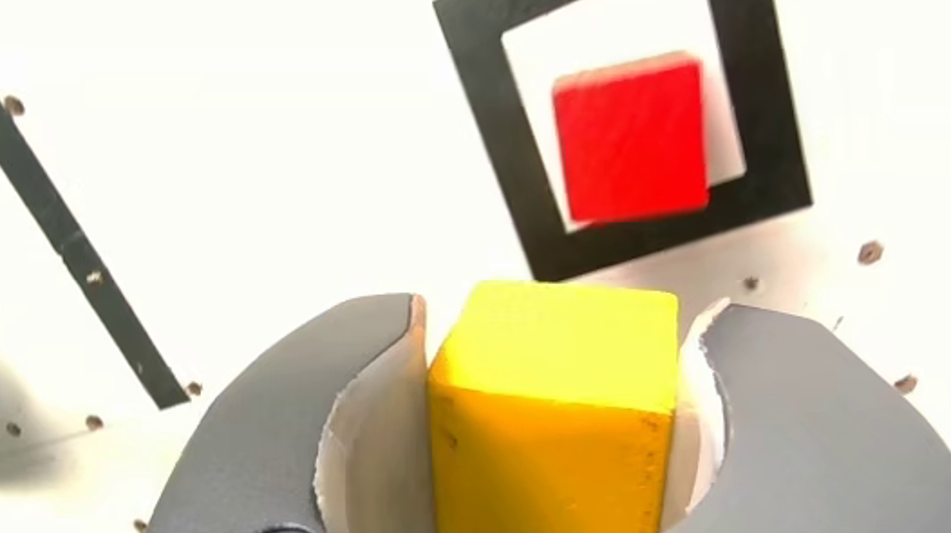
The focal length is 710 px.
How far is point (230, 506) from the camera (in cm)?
7.8
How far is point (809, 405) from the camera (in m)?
0.076
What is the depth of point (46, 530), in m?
0.398
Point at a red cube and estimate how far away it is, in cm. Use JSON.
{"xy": [631, 121], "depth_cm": 19.7}
